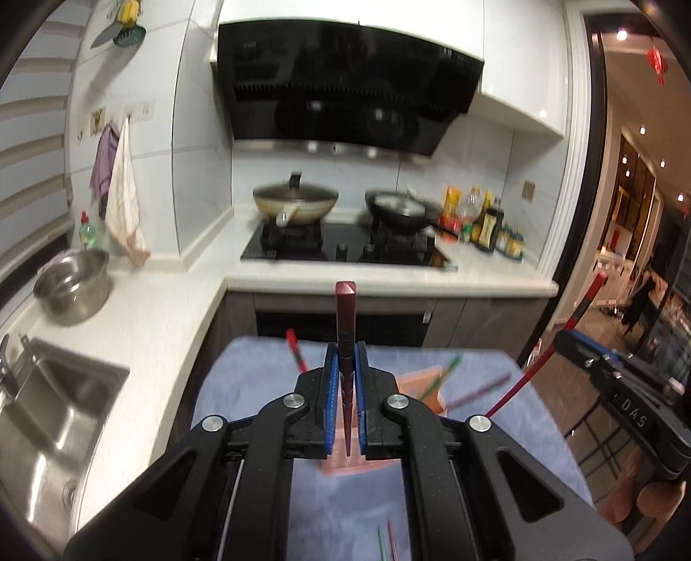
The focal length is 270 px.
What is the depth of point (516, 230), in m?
1.118
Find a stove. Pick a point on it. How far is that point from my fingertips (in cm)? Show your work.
Where the fingertips would meet: at (345, 349), depth ≈ 13.1 cm
Stove: at (272, 238), depth ≈ 92.7 cm
Ahead = object depth − fingertip depth = 92.7 − 13.1 = 79.6 cm
Right of the fingertips ≈ -26.5 cm
Down from the fingertips ≈ -18.5 cm
Total distance = √(ahead² + right² + down²) = √(79.6² + (-26.5)² + (-18.5)²) = 85.9 cm
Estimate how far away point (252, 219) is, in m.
1.166
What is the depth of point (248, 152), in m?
1.069
